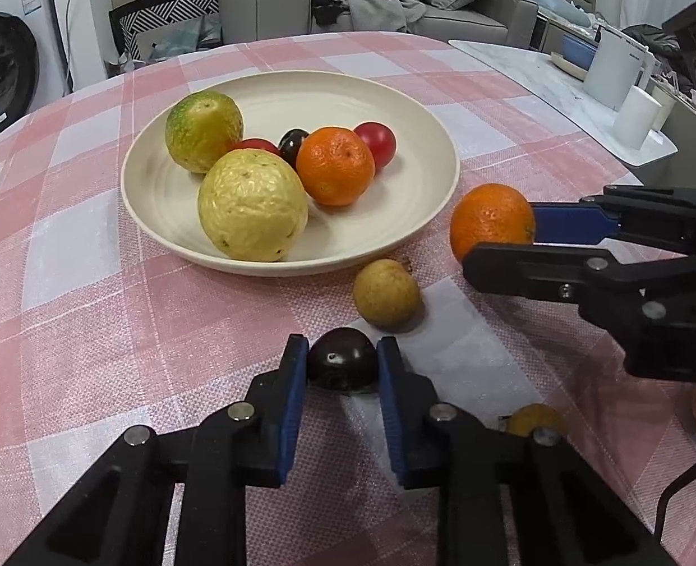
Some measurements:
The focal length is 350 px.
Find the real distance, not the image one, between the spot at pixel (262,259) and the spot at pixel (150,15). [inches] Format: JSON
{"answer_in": 66.8}
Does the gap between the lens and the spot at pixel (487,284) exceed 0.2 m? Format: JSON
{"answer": false}
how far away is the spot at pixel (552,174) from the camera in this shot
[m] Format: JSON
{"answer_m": 0.231}
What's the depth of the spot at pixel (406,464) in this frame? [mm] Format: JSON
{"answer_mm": 72}
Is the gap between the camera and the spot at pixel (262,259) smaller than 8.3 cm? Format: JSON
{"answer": false}
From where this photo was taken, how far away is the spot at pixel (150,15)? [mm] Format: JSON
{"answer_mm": 1007}
